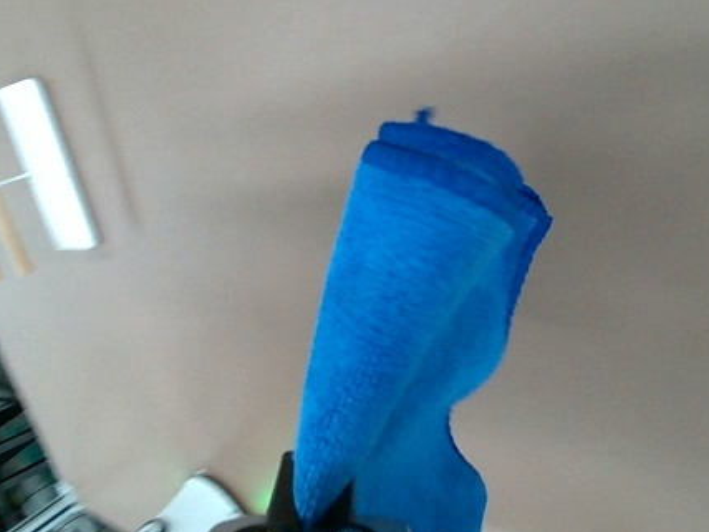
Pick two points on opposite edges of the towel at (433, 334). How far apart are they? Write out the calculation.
True span ≈ 4.5 cm
Endpoints: (321, 309), (502, 350)
Span in the image = √((502 - 321)² + (350 - 309)²) = 186 px
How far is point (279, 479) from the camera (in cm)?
14.4
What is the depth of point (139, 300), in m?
0.876
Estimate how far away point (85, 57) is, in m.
0.745
